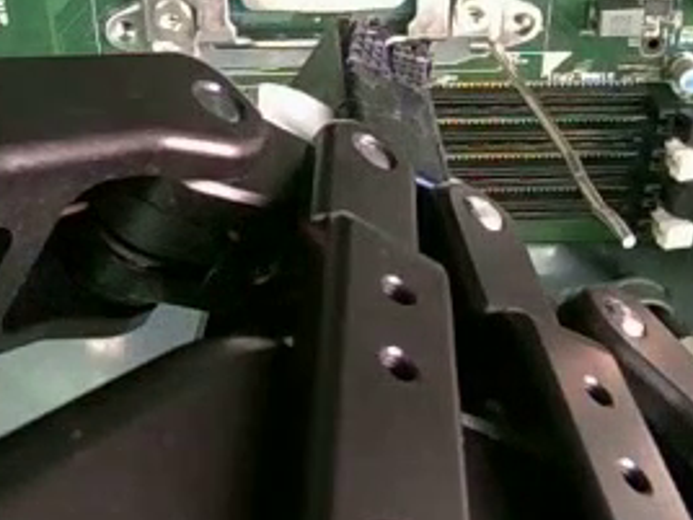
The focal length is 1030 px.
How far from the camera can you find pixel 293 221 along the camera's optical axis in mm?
118

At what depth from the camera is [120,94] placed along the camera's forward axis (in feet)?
0.354

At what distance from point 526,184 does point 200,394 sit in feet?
0.639

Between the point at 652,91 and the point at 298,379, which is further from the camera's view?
the point at 652,91

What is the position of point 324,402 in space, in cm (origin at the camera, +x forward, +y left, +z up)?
(8.0, 0.2, -1.1)

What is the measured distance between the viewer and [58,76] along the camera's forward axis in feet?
0.342

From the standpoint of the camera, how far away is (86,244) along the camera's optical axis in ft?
0.362

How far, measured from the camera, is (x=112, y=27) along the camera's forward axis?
0.240 meters

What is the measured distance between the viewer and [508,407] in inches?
4.10

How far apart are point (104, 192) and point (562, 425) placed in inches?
2.07

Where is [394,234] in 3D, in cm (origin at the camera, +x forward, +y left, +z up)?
(11.3, -0.5, 0.3)

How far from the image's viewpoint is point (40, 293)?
0.347 ft

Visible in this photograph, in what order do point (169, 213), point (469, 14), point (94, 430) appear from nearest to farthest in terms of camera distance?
point (94, 430) → point (169, 213) → point (469, 14)

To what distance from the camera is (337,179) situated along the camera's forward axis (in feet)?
0.384

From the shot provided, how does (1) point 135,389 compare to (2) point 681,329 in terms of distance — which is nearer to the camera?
(1) point 135,389

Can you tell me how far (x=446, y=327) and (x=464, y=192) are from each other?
0.041 m

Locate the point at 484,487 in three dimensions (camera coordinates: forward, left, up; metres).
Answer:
(0.093, -0.012, -0.020)

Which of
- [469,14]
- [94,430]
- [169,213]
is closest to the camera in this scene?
[94,430]

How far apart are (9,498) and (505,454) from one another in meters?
0.050

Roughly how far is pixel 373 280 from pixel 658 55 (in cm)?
17.5

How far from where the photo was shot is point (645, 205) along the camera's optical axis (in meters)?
0.265

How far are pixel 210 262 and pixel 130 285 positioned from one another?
0.034 ft

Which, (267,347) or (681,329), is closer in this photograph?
(267,347)
